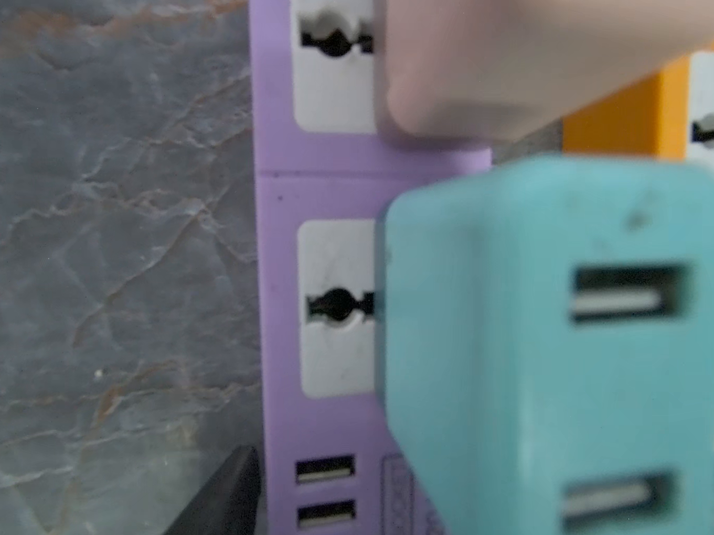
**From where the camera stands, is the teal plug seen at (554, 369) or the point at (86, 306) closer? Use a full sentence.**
In the comparison between the teal plug seen at (554, 369) and the point at (86, 306), the closer to the camera is the teal plug seen at (554, 369).

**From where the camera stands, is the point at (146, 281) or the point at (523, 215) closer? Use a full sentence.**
In the comparison between the point at (146, 281) and the point at (523, 215), the closer to the camera is the point at (523, 215).

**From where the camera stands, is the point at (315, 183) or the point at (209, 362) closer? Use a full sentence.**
In the comparison between the point at (315, 183) and the point at (209, 362), the closer to the camera is the point at (315, 183).

